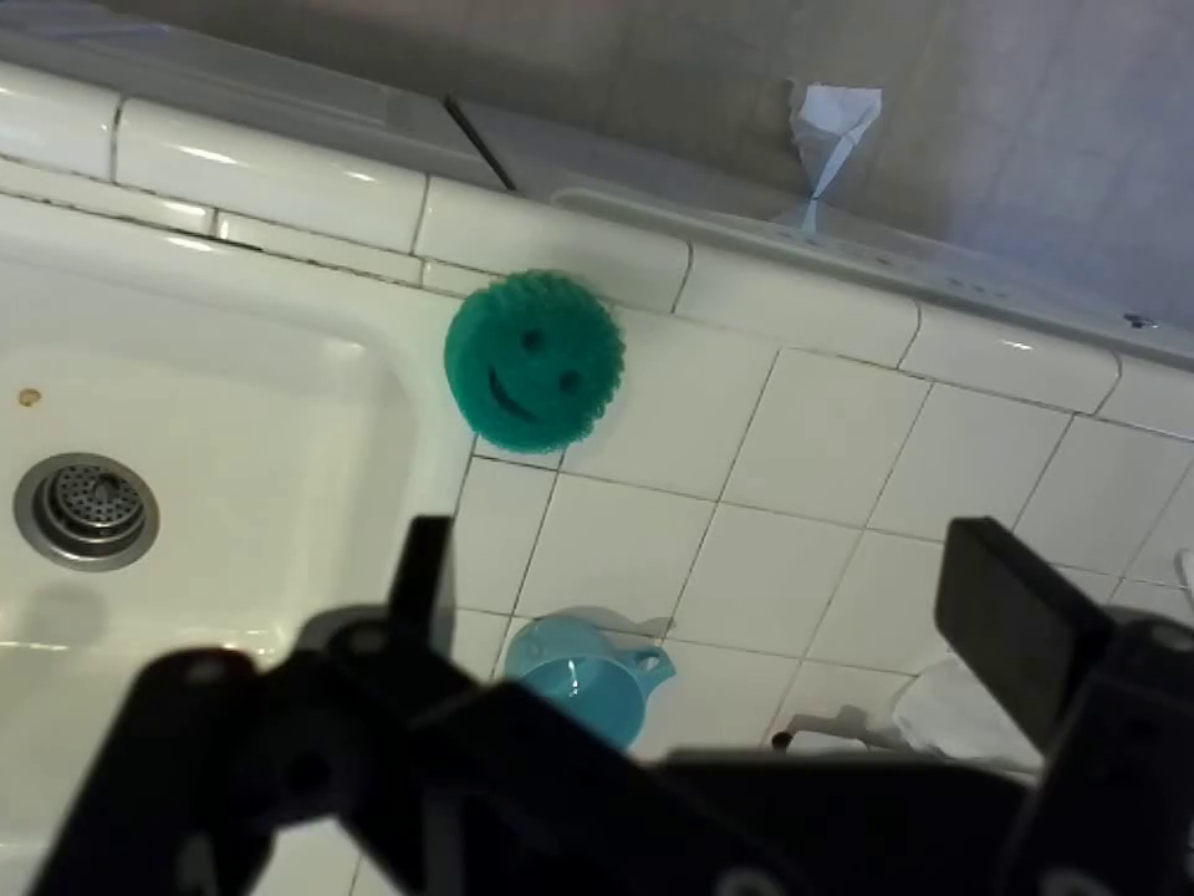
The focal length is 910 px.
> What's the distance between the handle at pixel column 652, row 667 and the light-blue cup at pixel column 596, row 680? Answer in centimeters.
3.8
